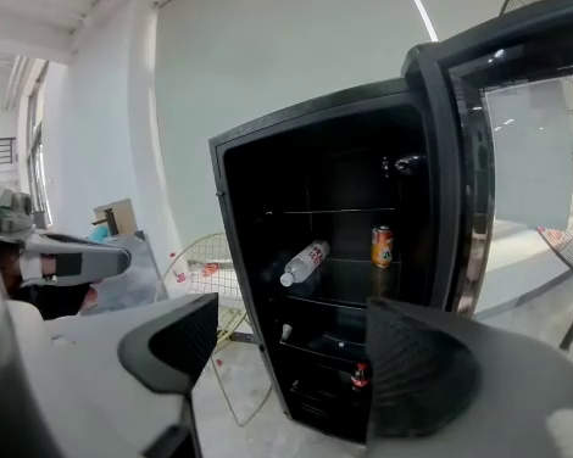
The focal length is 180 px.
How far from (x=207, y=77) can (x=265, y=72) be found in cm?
36.5

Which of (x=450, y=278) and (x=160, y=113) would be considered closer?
(x=450, y=278)

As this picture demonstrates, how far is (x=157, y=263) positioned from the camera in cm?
103.0

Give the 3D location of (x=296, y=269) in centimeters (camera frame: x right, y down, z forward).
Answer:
(2.7, 10.7, 48.1)

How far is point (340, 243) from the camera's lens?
583 millimetres

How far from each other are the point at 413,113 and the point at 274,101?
862 millimetres

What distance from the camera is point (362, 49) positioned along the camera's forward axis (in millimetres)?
628

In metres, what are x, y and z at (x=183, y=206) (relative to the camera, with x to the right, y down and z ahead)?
(-0.679, -0.138, 1.121)

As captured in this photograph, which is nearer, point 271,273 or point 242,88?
point 271,273

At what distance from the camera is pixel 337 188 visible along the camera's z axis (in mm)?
532

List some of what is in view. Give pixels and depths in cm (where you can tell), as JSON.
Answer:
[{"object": "upright orange can", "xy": [383, 246], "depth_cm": 46.6}, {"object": "clear water bottle", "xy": [306, 262]}, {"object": "small dark soda bottle", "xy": [361, 375]}]

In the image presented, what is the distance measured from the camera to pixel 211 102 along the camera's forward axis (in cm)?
87.4

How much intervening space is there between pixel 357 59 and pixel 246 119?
0.661m

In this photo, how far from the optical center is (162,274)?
1060 mm

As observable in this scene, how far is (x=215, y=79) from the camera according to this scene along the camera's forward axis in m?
0.824

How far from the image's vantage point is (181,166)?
103.6 cm

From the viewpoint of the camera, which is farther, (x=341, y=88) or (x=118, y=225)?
(x=118, y=225)

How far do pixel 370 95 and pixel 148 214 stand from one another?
124.7cm
